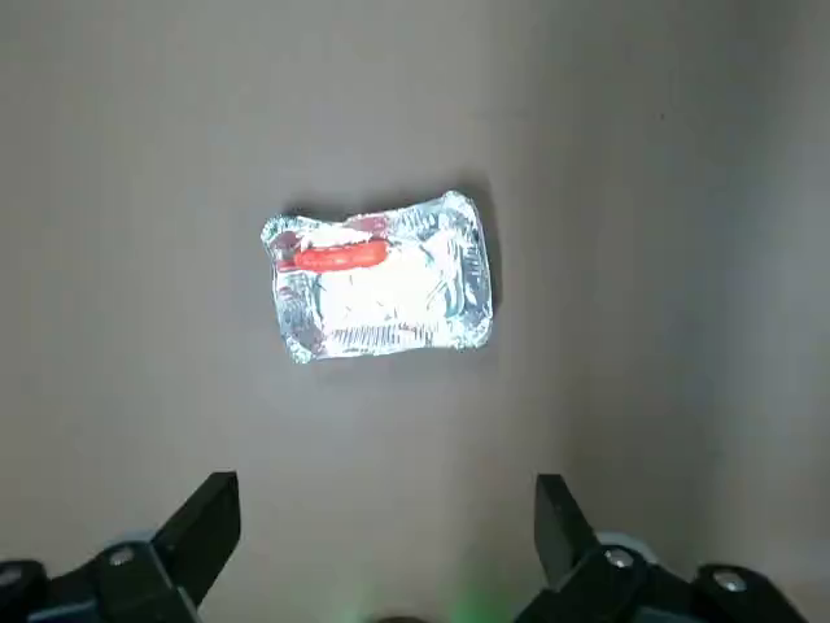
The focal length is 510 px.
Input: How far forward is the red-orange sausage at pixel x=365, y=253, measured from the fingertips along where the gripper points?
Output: 37.9 cm from the fingertips.
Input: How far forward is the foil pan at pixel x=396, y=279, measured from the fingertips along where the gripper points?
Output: 38.6 cm from the fingertips.
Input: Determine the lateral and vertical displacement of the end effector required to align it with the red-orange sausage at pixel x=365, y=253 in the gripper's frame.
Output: It's 5.2 cm left and 7.1 cm up in the gripper's frame.
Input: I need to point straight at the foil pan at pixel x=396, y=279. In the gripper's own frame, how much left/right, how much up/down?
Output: In the end effector's frame, pointing the fingers straight at the foil pan at pixel x=396, y=279 calls for a shift of 2.1 cm left and 4.3 cm up.
